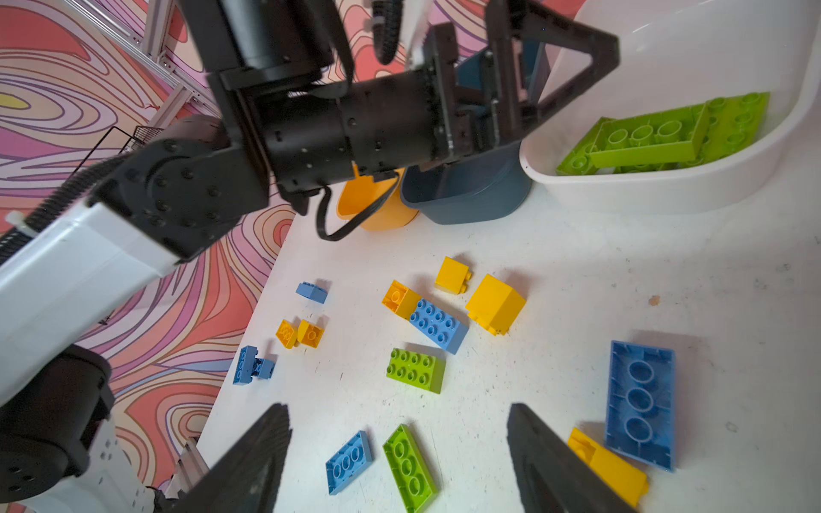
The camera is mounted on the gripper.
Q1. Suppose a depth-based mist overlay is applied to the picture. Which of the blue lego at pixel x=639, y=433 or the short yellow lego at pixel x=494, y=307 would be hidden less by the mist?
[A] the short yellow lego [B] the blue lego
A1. [B] the blue lego

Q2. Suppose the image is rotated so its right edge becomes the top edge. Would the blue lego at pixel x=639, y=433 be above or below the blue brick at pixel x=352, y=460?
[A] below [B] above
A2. [B] above

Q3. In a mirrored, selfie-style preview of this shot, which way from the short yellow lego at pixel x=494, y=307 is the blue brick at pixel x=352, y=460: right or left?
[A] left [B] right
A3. [B] right

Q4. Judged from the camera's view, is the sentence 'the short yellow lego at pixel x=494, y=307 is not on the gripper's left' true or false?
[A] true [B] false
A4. [A] true

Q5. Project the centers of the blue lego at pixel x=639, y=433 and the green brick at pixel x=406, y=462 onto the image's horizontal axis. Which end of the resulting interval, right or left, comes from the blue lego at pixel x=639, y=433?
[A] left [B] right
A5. [B] right

